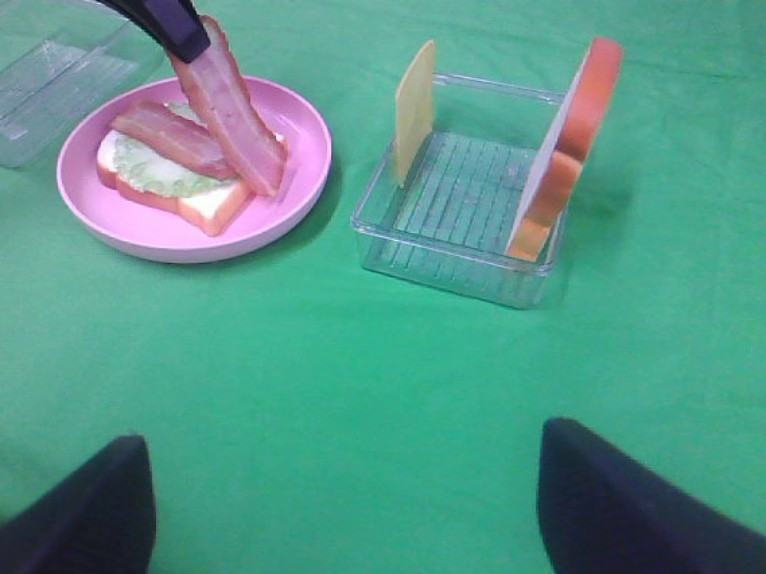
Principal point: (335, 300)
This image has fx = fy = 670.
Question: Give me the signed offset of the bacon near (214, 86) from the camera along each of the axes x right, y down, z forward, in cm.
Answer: (-7.9, -13.8, 44.0)

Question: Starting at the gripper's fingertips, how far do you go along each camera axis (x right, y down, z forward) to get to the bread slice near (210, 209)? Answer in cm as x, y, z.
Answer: (-9.0, -9.6, 36.6)

